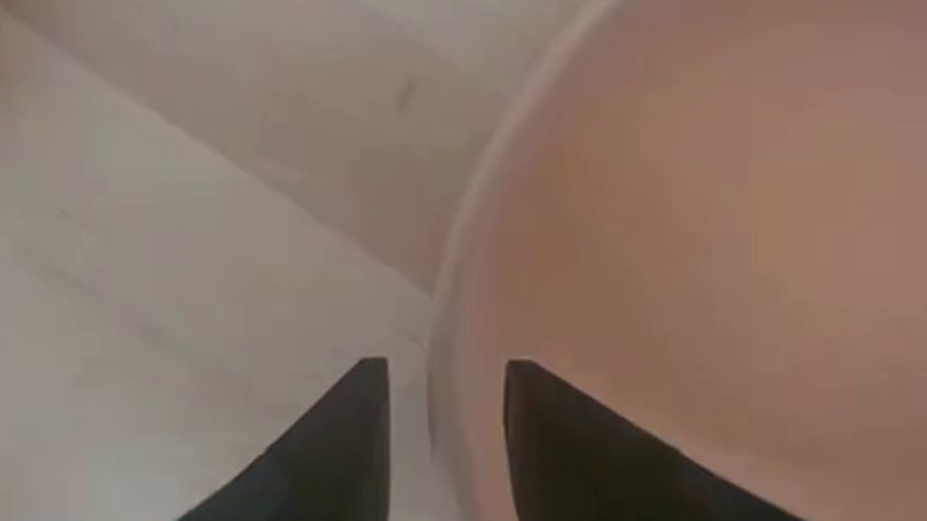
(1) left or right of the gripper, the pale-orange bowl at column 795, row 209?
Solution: Should be right.
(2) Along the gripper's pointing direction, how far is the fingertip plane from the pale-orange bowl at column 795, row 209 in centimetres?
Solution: Something like 4.8 cm.
